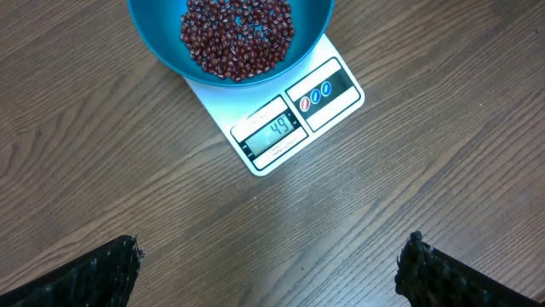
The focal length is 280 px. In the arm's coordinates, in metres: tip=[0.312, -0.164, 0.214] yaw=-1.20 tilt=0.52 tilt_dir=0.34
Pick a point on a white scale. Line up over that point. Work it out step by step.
White scale: pixel (273, 115)
Going straight down, the gripper lands at: (268, 196)
Error right in the image ≈ 0.004 m
Error up in the image ≈ 0.088 m
Image right, in the arm's axes = (cos(yaw), sin(yaw)) = (cos(-1.20), sin(-1.20)) = (0.362, -0.932)
Image up, in the arm's axes = (-sin(yaw), cos(yaw)) = (0.932, 0.362)
Move = error right × image right + error up × image up = 0.004 × (0.362, -0.932) + 0.088 × (0.932, 0.362) = (0.083, 0.028) m
Goal = tip + move = (0.312, -0.164) + (0.083, 0.028) = (0.395, -0.136) m
Length of the move = √(0.083² + 0.028²) = 0.088 m
Lined up to begin with (within 0.02 m)? 0.088 ≥ 0.02, so no
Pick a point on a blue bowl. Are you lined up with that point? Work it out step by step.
Blue bowl: pixel (156, 14)
Going straight down, the gripper lands at: (268, 196)
Error right in the image ≈ -0.104 m
Error up in the image ≈ 0.170 m
Image right, in the arm's axes = (cos(yaw), sin(yaw)) = (cos(-1.20), sin(-1.20)) = (0.362, -0.932)
Image up, in the arm's axes = (-sin(yaw), cos(yaw)) = (0.932, 0.362)
Move = error right × image right + error up × image up = -0.104 × (0.362, -0.932) + 0.170 × (0.932, 0.362) = (0.121, 0.158) m
Goal = tip + move = (0.312, -0.164) + (0.121, 0.158) = (0.433, -0.006) m
Length of the move = √(0.121² + 0.158²) = 0.199 m
Lined up (within 0.02 m)? 0.199 ≥ 0.02, so no
